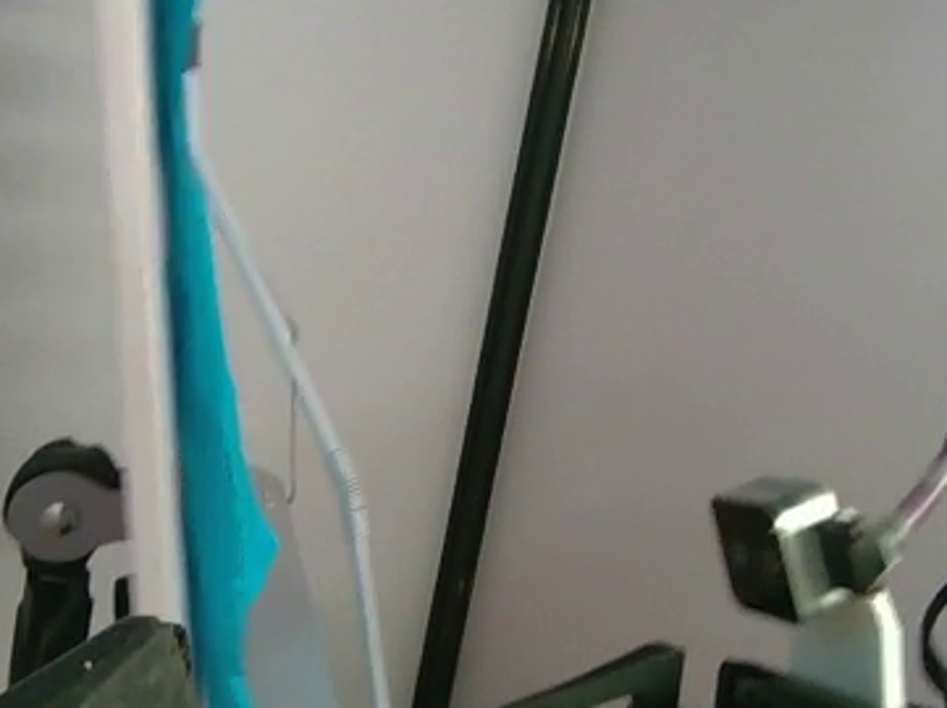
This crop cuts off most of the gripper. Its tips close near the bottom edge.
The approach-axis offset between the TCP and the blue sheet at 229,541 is 2.0 inches.
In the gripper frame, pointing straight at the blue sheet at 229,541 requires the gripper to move down.
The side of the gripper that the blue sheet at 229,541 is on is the left.
